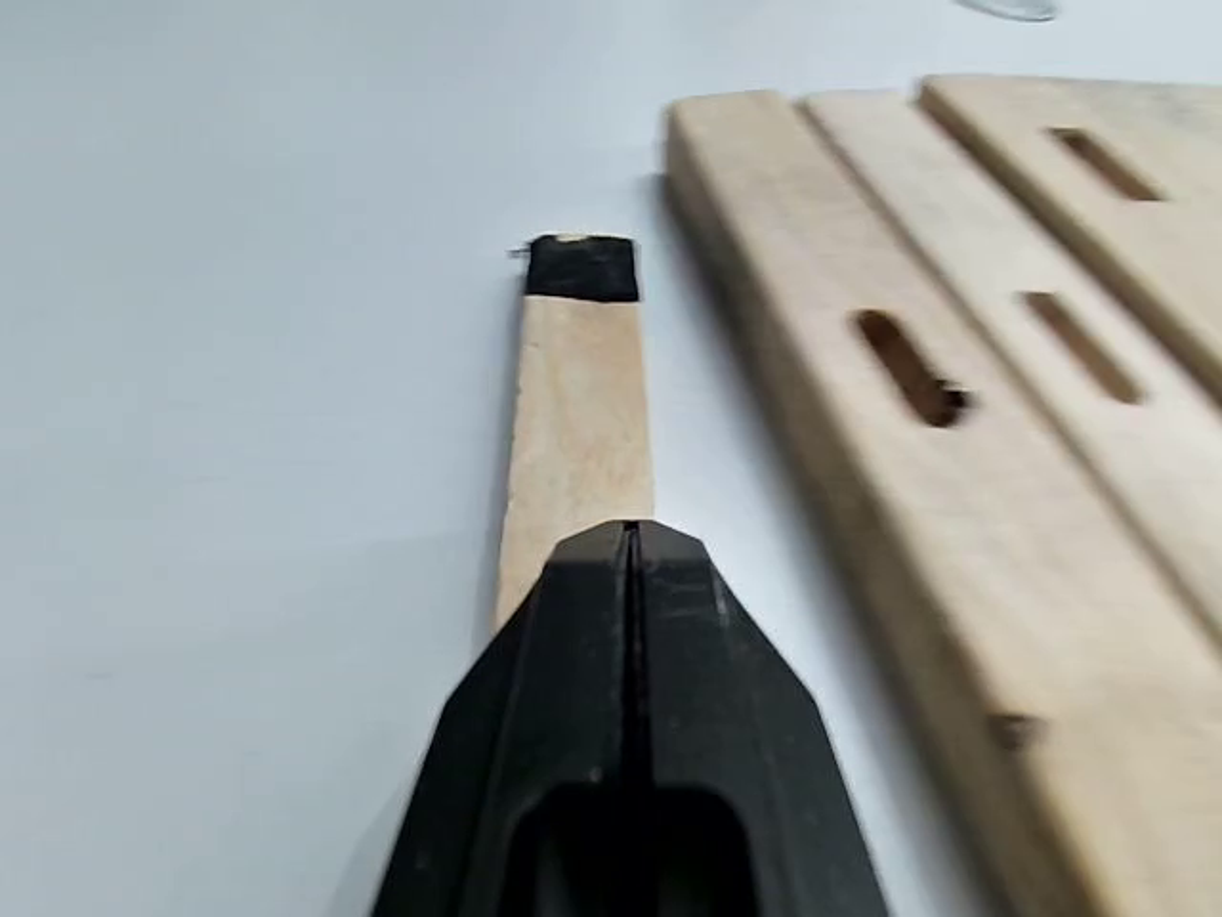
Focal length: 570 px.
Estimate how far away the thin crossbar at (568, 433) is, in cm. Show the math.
True span ≈ 2.6 cm
Edges: (512, 430), (650, 439)
Apparent span = sqrt((650 - 512)^2 + (439 - 430)^2) = 138 px
Distance from the camera = focal length * true span / apparent span = 570 * 2.6 / 138 = 10.7 cm
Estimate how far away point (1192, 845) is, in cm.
6.6
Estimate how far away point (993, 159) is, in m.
0.144
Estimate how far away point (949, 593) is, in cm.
8.3
